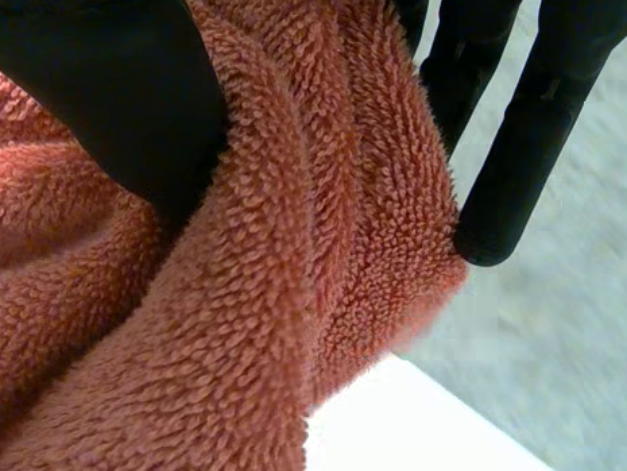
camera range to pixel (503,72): 58 centimeters
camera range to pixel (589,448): 60 centimeters
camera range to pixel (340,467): 38 centimeters
